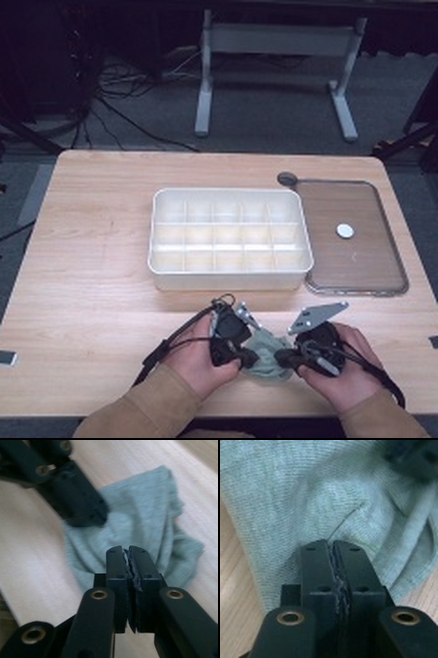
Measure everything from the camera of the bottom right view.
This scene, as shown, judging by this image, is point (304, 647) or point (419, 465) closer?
point (304, 647)

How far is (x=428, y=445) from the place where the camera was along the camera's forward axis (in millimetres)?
92

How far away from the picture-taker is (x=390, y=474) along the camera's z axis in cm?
10.7

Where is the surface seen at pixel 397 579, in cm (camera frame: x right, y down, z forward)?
(2.1, 1.0, 10.3)

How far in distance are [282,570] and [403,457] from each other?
0.048 m

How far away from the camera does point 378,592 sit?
0.065 meters

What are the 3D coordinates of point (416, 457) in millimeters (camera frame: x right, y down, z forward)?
(24, -26, 94)

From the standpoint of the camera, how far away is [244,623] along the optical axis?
10.3 centimetres

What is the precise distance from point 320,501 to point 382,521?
24mm

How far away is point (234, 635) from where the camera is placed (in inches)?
3.98

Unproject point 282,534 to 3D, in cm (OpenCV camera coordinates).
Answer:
(-1.2, -0.4, 8.4)

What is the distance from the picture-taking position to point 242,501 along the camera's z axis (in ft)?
0.259

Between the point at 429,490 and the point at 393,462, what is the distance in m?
0.024

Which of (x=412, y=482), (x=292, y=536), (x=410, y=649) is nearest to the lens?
(x=410, y=649)

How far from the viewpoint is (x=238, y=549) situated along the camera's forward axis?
109mm

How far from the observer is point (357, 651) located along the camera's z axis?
0.223ft

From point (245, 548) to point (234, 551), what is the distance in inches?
1.11

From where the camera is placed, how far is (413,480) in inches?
4.37

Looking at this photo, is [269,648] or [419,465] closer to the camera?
[269,648]

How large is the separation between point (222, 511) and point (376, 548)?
0.055 meters

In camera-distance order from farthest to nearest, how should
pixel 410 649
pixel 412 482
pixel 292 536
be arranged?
pixel 412 482, pixel 292 536, pixel 410 649

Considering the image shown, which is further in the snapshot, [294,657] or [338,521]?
[338,521]

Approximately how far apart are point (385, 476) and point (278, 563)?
0.154 feet
